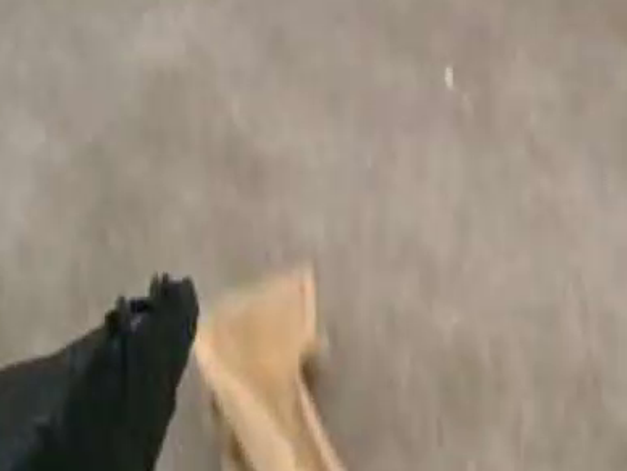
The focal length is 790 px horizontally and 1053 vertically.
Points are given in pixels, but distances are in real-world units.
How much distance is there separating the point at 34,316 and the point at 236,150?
16.3cm

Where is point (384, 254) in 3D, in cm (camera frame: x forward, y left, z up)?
(52.5, -4.9, -1.0)

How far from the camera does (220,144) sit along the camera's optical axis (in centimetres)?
58.9

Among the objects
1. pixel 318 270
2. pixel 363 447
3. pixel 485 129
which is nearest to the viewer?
pixel 363 447

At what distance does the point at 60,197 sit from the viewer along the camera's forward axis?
556 millimetres

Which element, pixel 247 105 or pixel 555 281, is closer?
pixel 555 281

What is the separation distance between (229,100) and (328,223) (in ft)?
0.416

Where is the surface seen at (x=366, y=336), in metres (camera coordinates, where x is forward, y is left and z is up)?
(0.485, -0.034, -0.047)

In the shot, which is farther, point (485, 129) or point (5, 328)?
point (485, 129)

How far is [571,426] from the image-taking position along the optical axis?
0.441 metres

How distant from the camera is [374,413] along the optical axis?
45.1cm

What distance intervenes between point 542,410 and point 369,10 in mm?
345

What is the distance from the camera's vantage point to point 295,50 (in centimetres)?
65.9

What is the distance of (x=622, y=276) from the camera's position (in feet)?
1.684

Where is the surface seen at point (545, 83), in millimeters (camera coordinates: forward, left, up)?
(642, -194, 96)

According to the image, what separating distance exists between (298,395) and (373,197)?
190mm

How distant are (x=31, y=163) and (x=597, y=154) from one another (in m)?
0.407

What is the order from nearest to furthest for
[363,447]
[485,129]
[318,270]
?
[363,447]
[318,270]
[485,129]

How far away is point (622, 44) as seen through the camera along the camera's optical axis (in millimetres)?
680

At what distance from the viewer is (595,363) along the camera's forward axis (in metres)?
0.469

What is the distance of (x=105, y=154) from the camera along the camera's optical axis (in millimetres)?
580

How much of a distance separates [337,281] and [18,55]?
0.295 metres
